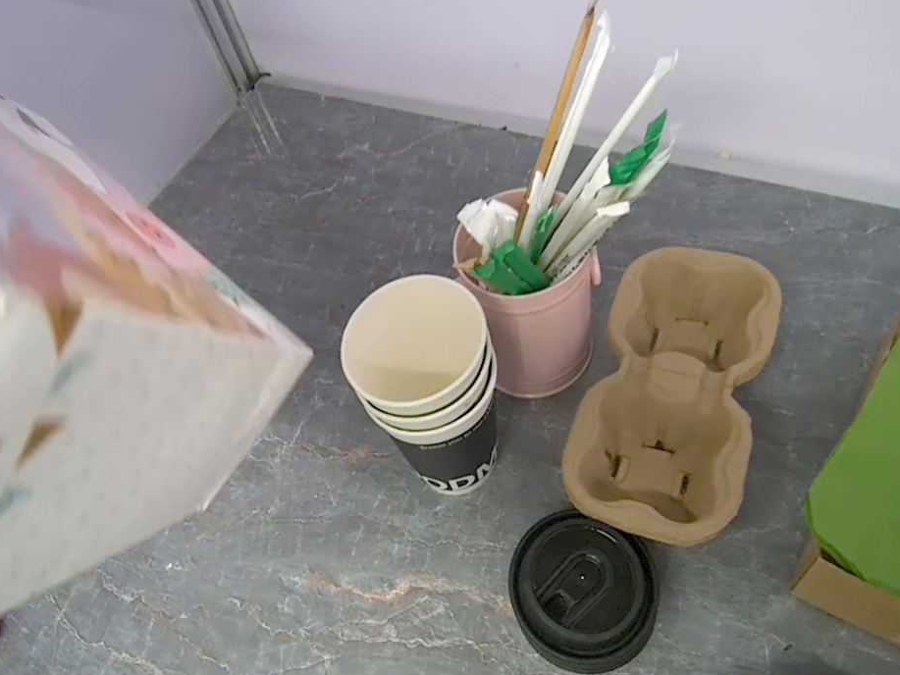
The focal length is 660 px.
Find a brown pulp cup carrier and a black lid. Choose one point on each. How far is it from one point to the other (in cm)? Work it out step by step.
Brown pulp cup carrier: at (659, 442), depth ≈ 45.6 cm
Black lid: at (580, 582), depth ≈ 39.9 cm
Gap across the image ≈ 10.4 cm
Depth gap = 45.6 - 39.9 = 5.7 cm
Straight-line distance = √(gap across the image² + depth gap²) = √(10.4² + 5.7²) = 11.9 cm
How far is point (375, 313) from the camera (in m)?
0.41
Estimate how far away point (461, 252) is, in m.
0.46
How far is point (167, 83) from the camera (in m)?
0.82
